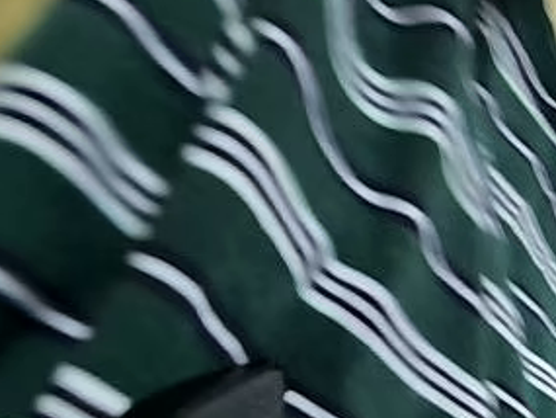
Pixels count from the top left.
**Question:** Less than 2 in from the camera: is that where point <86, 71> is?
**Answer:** No.

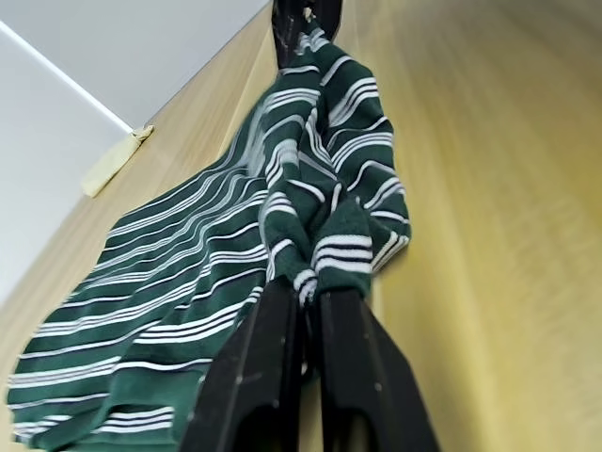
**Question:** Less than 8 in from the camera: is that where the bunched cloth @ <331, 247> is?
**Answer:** Yes.

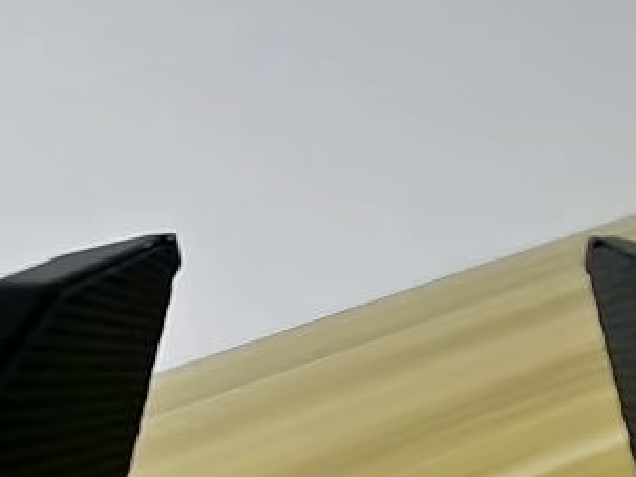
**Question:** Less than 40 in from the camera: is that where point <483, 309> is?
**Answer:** Yes.

